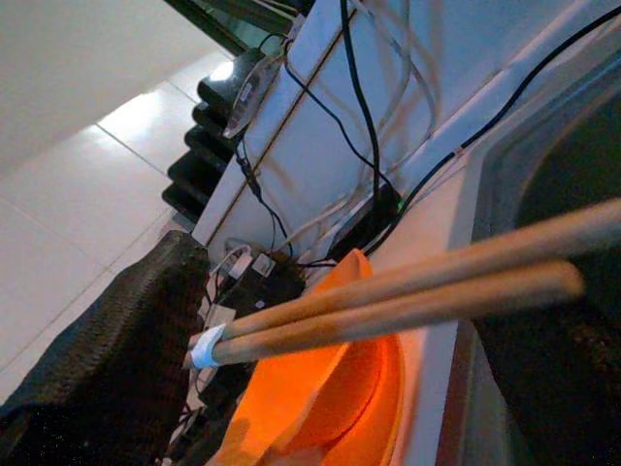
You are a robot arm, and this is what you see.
How far back from the lens is the chopsticks at column 408, row 296? Reply in plain English.
Depth: 7.3 cm.
How far back is the spot at column 220, row 388 relative to the spot at column 419, row 92, as seen by the camera? Reply in plain English.
About 8.7 cm.
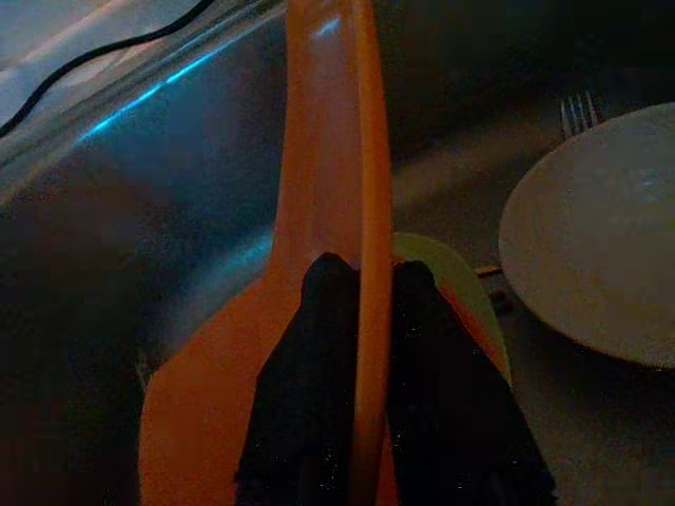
How far back from the lens is the spot at column 371, row 201? Reply in plain English.
Depth: 7.6 cm.
How far back is the spot at column 173, row 20 relative to the spot at column 366, row 350, as seen by the camera? Reply in plain English.
About 25.2 cm.
